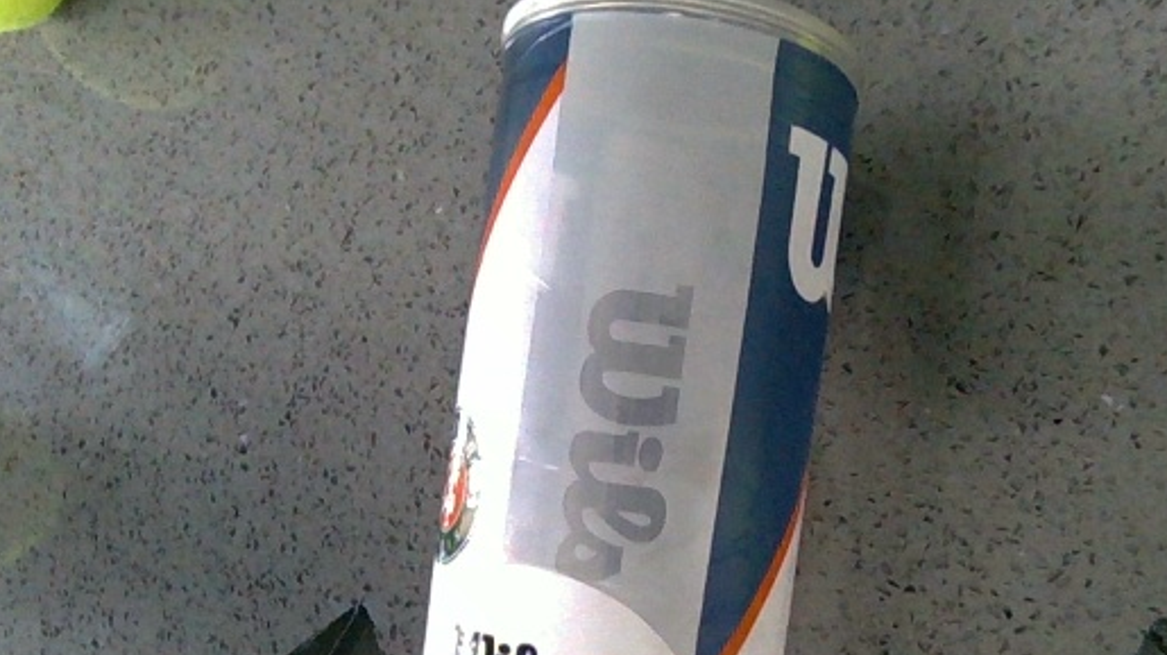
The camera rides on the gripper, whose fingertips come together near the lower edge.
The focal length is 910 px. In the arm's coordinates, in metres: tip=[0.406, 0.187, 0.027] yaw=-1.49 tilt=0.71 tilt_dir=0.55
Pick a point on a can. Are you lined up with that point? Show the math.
Can: pixel (653, 295)
Spot straight below the gripper: (879, 581)
Gap right in the image ≈ -0.028 m
Gap up in the image ≈ 0.052 m
Image right, in the arm's axes = (cos(yaw), sin(yaw)) = (cos(-1.49), sin(-1.49)) = (0.081, -0.997)
Image up, in the arm's axes = (-sin(yaw), cos(yaw)) = (0.997, 0.081)
Move = gap right × image right + gap up × image up = -0.028 × (0.081, -0.997) + 0.052 × (0.997, 0.081) = (0.050, 0.032) m
New position = tip + move = (0.406, 0.187) + (0.050, 0.032) = (0.456, 0.219) m
Distance to move = √(0.050² + 0.032²) = 0.059 m
Lined up (within 0.02 m)? 0.059 ≥ 0.02, so no
